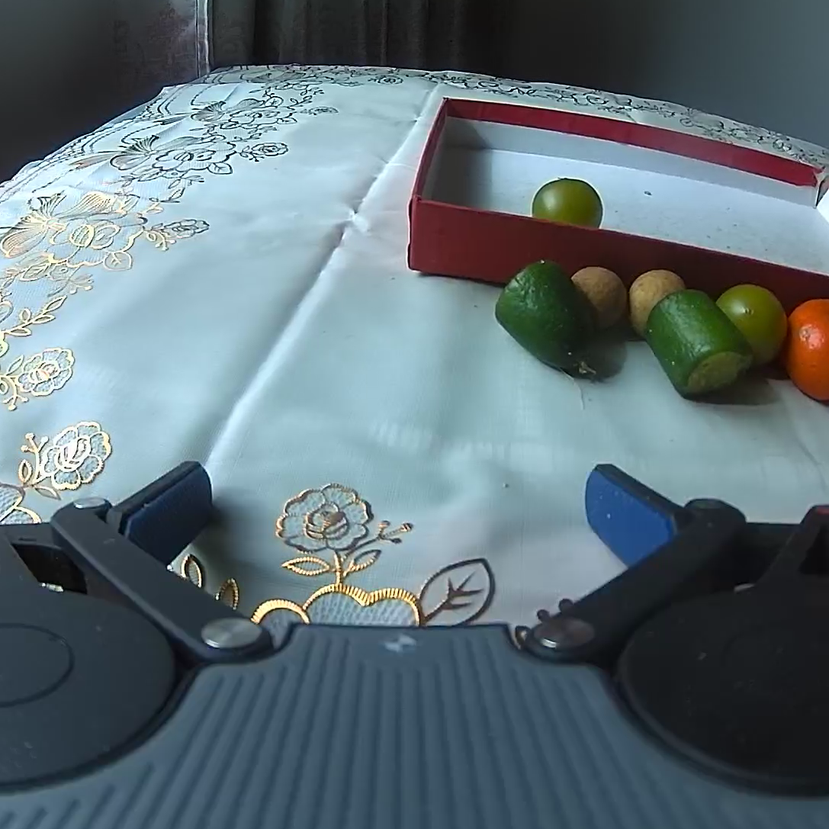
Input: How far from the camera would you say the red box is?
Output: 35.7 centimetres
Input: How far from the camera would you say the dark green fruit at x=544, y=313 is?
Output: 19.3 centimetres
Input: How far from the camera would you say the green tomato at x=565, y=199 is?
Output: 25.0 centimetres
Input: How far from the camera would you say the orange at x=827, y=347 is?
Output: 17.6 centimetres
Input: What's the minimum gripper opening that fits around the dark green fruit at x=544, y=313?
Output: 3.6 centimetres
